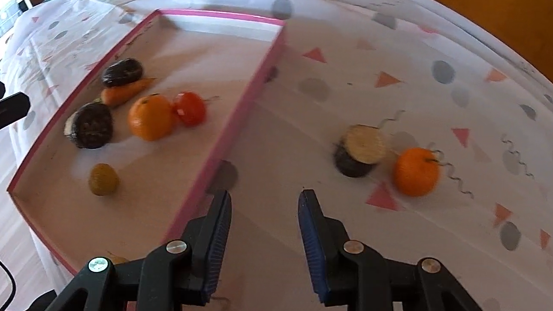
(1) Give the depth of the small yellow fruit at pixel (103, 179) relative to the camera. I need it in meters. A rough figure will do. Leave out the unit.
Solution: 0.18
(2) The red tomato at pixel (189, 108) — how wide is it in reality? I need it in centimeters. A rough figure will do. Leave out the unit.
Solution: 3
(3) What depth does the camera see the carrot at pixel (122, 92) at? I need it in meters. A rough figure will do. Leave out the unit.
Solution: 0.24
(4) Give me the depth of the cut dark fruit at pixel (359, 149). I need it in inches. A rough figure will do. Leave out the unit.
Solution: 7
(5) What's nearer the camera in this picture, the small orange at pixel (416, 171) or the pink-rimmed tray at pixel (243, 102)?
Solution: small orange
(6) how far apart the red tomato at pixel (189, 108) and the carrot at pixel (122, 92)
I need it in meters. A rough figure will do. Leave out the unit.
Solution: 0.09
